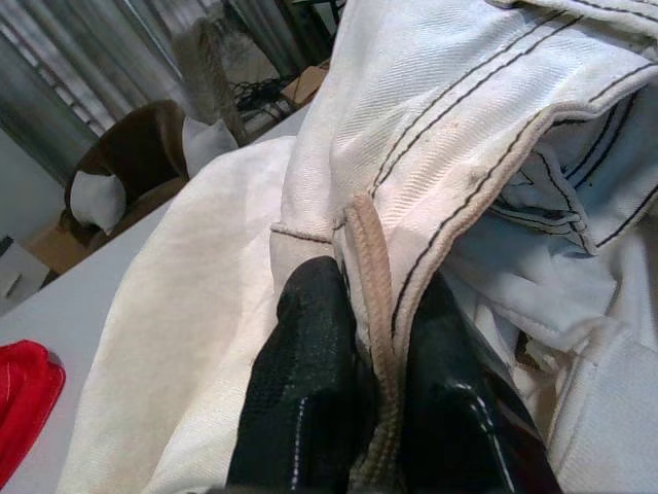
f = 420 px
Query: Relative to the camera, is the point at <608, 83> farther off than the point at <375, 419>?
Result: Yes.
Query: I want to know how far the point at <325, 270> is from the camera.
Result: 7.7 cm.
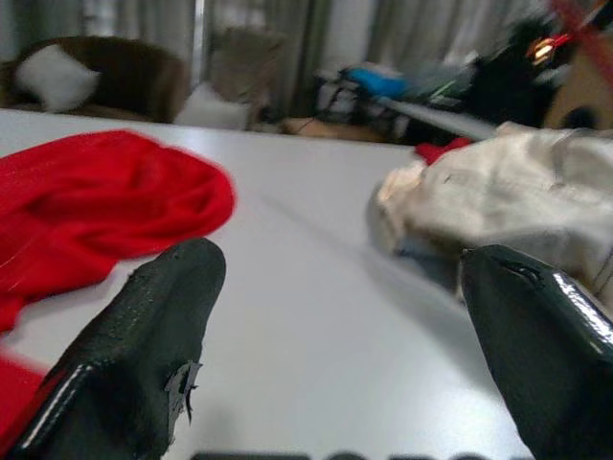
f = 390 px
Query: Relative to the camera, is the point at <399, 321> farther off than the point at <442, 289>?
Result: No.
Query: I want to know how far the point at <420, 407> is from the camera.
Result: 23.3 cm.
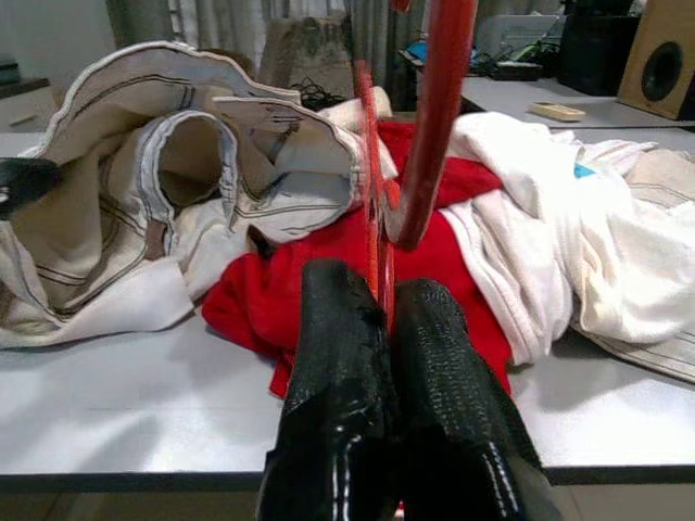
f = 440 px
Query: Relative to the camera, is the point at <188, 81> farther off than the point at <529, 157>?
Result: No.
Query: I want to know how far the point at <197, 123> is from the camera.
Result: 35.8 cm.
